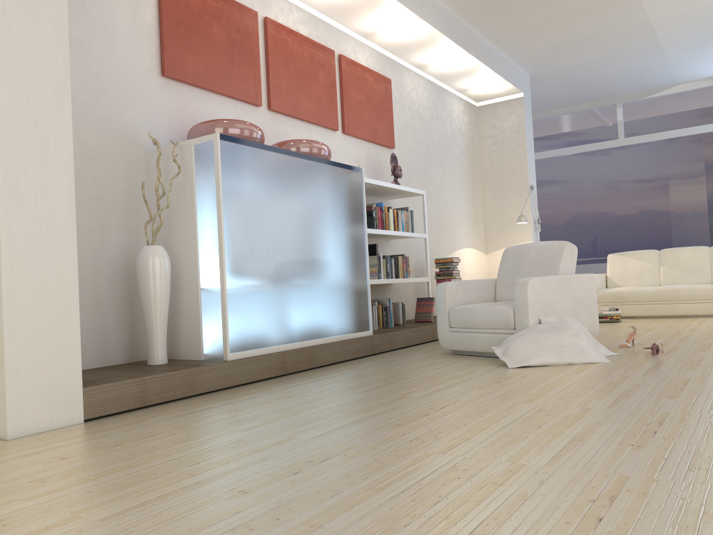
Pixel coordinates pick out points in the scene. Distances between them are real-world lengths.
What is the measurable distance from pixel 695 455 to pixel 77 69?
12.4ft

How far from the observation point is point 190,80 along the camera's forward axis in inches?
176

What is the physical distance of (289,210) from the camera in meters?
4.32

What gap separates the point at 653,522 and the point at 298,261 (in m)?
3.22

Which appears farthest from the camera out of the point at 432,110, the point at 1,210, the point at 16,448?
the point at 432,110

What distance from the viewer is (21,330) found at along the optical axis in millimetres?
2683

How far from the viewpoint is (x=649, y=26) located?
24.9 feet

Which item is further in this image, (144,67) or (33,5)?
(144,67)

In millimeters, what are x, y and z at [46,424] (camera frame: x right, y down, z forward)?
(-1379, 700, 2751)

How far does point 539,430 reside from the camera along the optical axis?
7.56 ft

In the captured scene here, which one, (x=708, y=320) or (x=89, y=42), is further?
(x=708, y=320)

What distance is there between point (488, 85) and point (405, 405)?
657 cm

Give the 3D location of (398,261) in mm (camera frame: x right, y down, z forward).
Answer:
(421, -59, 6173)

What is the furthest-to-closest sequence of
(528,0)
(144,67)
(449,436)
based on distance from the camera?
(528,0), (144,67), (449,436)

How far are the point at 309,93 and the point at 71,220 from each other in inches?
127

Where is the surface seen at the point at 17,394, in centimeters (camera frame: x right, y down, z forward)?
(-146, 55, 265)

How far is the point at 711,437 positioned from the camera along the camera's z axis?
2.09 m

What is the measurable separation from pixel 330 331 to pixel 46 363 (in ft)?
7.29

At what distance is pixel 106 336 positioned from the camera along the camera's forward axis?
3825 millimetres

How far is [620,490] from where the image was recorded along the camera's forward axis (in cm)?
162

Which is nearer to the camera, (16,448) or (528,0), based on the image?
(16,448)

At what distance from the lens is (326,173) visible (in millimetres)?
4726

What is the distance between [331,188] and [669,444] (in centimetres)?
322
